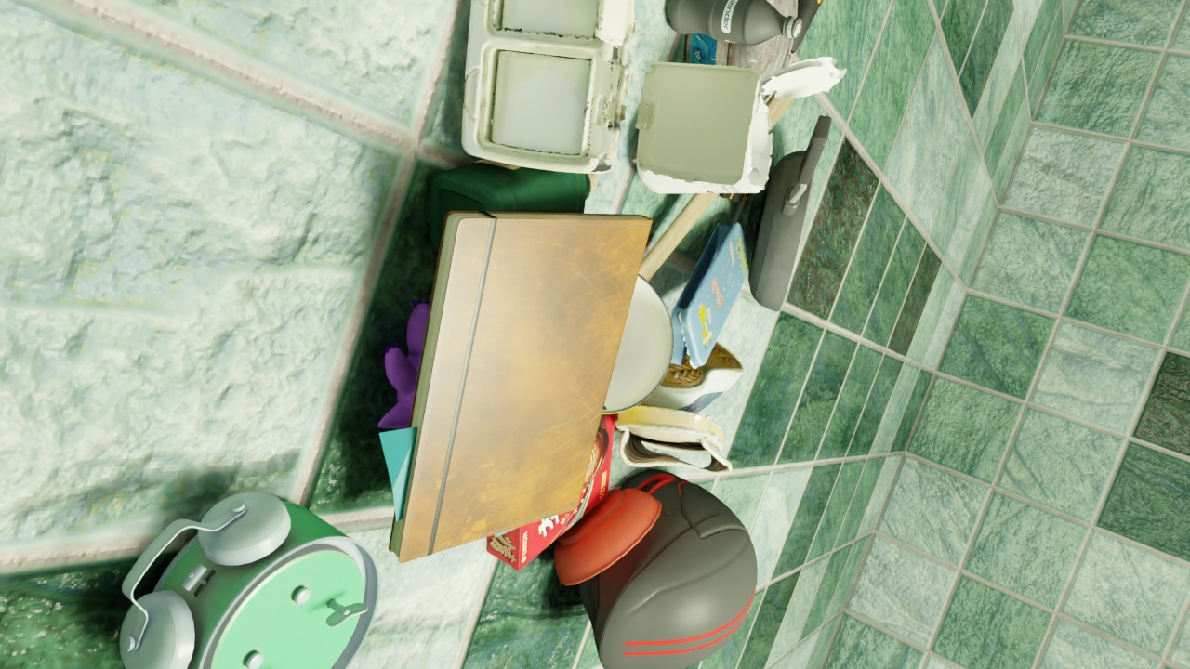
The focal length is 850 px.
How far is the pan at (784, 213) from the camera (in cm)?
85.1
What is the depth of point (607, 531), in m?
0.800
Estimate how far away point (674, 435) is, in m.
0.772
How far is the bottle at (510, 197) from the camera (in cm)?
57.4
